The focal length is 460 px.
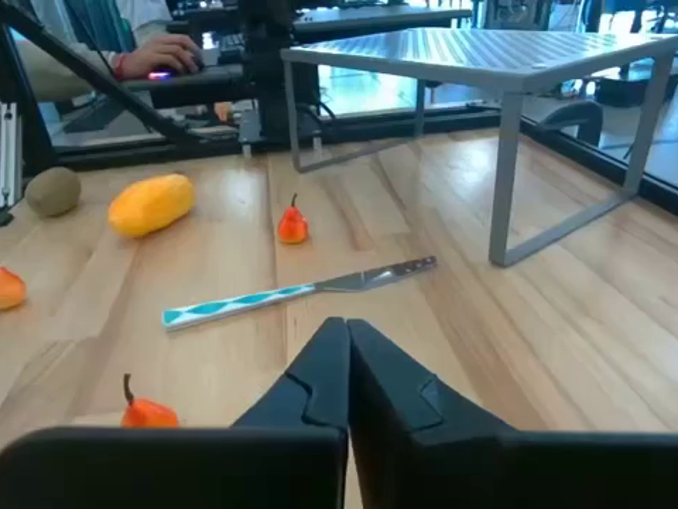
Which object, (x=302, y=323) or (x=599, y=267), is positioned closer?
(x=302, y=323)

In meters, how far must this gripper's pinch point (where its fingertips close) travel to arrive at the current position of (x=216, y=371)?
0.214

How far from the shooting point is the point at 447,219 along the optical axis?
1.549 feet

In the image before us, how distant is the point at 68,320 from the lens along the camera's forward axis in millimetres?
351

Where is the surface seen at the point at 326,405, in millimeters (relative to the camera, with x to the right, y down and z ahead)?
(-2, 21, 65)

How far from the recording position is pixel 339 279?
1.260ft

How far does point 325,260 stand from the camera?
413 millimetres

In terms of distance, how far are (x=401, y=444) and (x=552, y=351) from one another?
0.280 meters

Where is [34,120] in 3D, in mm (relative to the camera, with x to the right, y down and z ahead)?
(-432, -190, 621)

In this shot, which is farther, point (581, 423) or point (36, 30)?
point (36, 30)

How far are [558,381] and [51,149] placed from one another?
2.321 feet

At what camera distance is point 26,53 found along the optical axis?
0.641 meters

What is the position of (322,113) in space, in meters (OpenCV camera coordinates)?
(-0.028, -0.231, 0.757)

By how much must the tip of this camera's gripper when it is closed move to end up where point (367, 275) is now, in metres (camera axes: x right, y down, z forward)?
(0.020, -0.002, 0.281)

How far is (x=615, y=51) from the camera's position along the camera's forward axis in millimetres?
372

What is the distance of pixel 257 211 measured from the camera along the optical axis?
0.514 metres

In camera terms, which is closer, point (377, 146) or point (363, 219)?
point (363, 219)

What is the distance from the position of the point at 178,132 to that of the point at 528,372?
1.909 feet

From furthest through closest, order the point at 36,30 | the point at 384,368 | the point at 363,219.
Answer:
the point at 36,30
the point at 363,219
the point at 384,368

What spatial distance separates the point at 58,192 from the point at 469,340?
0.485 metres

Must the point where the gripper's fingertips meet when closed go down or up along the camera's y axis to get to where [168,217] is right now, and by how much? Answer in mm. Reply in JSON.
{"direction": "up", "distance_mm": 59}

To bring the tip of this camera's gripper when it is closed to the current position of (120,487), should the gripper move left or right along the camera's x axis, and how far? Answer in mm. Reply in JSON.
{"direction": "left", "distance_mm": 20}

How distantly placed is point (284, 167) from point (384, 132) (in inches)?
7.34

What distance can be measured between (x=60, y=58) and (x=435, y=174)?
519 mm

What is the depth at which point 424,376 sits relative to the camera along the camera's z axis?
0.075 m

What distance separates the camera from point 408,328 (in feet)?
1.081

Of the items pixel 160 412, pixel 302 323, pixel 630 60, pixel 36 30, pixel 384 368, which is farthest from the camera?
pixel 36 30
